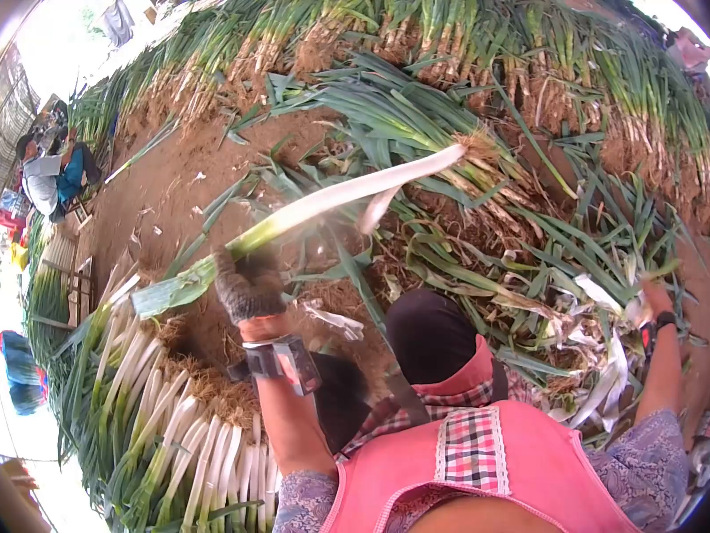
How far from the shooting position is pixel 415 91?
0.791m

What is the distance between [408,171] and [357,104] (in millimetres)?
649

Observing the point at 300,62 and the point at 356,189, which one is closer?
the point at 356,189

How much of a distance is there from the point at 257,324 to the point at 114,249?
4.920ft

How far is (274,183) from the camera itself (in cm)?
93.4

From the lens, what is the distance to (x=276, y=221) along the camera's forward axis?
1.032 ft

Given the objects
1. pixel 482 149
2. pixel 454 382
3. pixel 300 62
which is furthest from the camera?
pixel 300 62

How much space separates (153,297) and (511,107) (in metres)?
1.202

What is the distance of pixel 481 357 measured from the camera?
1.183 ft

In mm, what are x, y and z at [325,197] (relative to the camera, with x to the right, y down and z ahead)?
(-35, -81, 311)

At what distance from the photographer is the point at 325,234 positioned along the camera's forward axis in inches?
33.25

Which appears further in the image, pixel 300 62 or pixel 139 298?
pixel 300 62

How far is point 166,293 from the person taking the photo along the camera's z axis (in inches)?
13.21

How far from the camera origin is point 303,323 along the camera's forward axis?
2.583ft

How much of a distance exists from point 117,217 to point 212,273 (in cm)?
154.3

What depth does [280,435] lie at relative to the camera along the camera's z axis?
0.277m

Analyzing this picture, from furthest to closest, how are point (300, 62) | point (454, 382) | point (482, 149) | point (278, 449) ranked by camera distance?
point (300, 62) → point (482, 149) → point (454, 382) → point (278, 449)

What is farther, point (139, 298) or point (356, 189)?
point (139, 298)

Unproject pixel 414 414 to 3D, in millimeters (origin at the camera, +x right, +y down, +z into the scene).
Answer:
(82, 210, 337)

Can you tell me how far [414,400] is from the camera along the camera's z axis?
37.0 centimetres

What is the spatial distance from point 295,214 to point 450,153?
20.4 centimetres

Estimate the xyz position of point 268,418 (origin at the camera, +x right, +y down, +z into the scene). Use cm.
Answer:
(-10.6, 18.6, 28.3)

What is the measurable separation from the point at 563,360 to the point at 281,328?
77.5cm
